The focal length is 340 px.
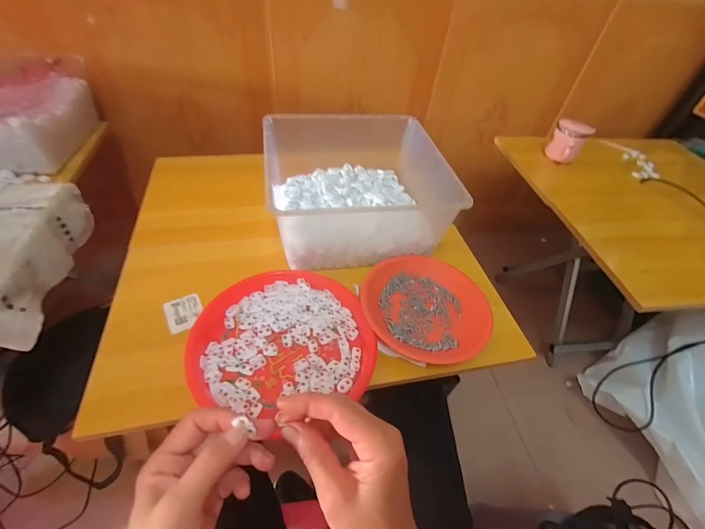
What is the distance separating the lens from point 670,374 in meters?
0.843

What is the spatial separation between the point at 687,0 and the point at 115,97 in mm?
1428

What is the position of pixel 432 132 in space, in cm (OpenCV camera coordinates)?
(24.4, -40.5, 103.9)

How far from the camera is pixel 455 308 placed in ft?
1.751

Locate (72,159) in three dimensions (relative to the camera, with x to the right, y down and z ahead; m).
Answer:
(-0.573, -0.214, 0.684)

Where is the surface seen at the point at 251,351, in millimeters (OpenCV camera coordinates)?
(-135, 116, 450)

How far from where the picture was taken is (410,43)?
2.740ft

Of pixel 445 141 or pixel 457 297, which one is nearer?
pixel 457 297

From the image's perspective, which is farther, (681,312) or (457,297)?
(681,312)

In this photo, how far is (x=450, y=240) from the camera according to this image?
65.2cm

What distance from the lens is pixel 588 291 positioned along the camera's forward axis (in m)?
0.943

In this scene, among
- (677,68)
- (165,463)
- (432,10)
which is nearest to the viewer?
(165,463)

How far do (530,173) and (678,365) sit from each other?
0.590m

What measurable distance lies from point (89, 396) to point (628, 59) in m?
1.437

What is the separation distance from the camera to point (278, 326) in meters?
0.477

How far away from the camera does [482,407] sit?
0.899 meters

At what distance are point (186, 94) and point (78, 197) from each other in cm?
36.7

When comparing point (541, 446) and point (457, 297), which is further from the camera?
point (541, 446)

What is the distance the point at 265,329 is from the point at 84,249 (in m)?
0.720

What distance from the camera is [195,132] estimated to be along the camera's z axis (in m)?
0.886

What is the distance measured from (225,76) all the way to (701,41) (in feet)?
4.105

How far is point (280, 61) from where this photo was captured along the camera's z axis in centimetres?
81.6

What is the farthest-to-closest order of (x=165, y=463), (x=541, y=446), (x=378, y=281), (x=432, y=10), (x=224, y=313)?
1. (x=541, y=446)
2. (x=432, y=10)
3. (x=378, y=281)
4. (x=224, y=313)
5. (x=165, y=463)
